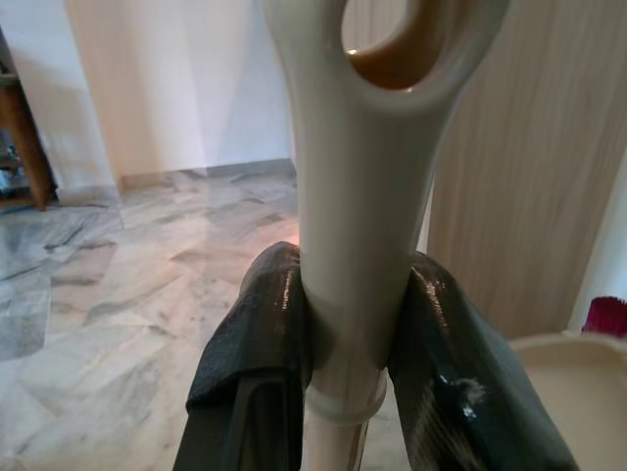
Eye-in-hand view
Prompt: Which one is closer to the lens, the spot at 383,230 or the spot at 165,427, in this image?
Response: spot at 383,230

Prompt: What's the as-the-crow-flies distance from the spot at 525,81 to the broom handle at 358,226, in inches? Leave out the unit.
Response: 33.1

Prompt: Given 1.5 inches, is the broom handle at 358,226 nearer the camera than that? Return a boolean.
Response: false

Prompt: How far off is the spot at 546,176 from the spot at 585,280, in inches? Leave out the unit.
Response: 12.9

